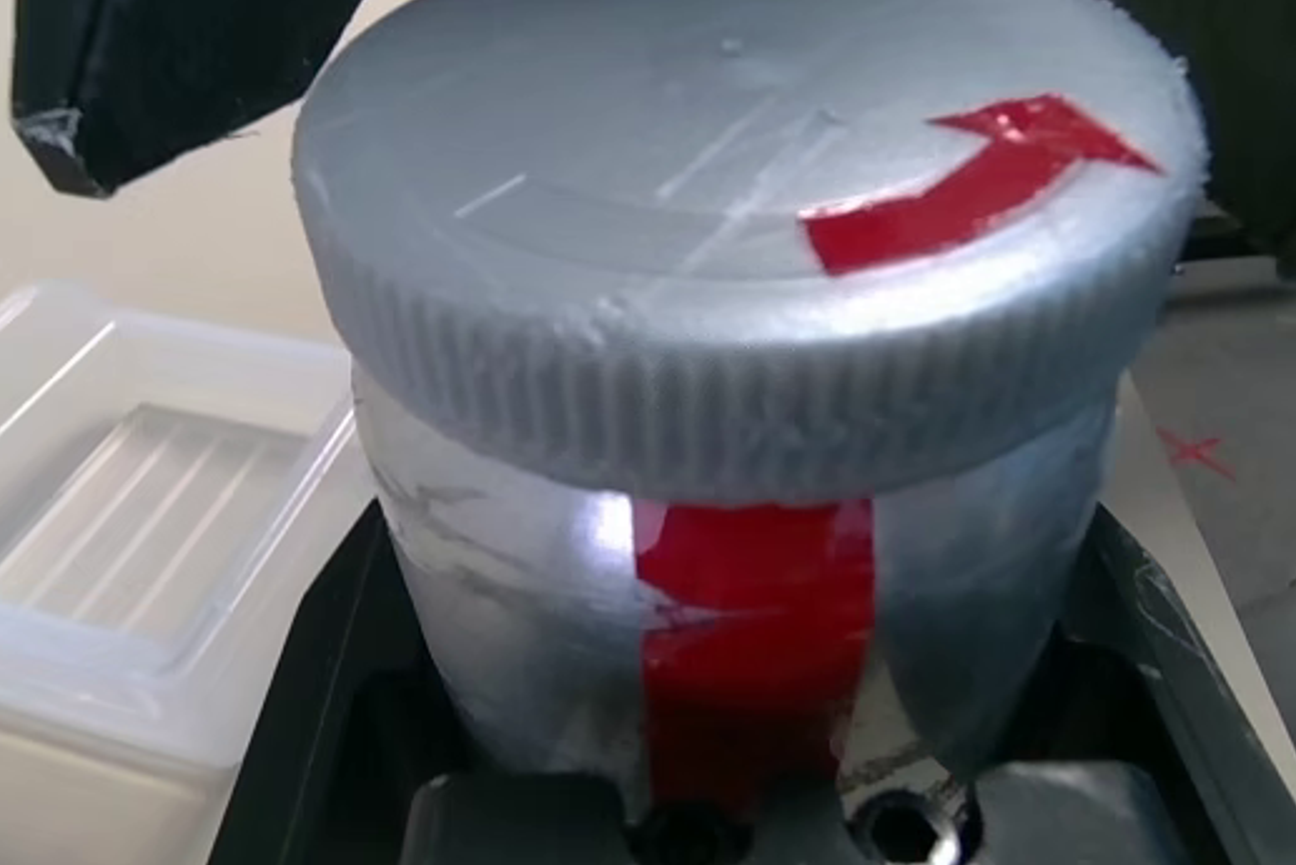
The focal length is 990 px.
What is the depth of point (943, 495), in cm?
5.9
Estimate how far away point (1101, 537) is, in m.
0.087
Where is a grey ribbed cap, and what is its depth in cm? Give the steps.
Position in the image: (698, 214)
Opposite edges: (306, 228), (1193, 199)
Size in the image = √((1193 − 306)² + (228 − 199)²) = 887 px
Physical size ≈ 5.2 cm
Depth = focal length × physical size / size in the image = 990 × 5.2 / 887 = 5.8 cm
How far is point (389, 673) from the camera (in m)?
0.079
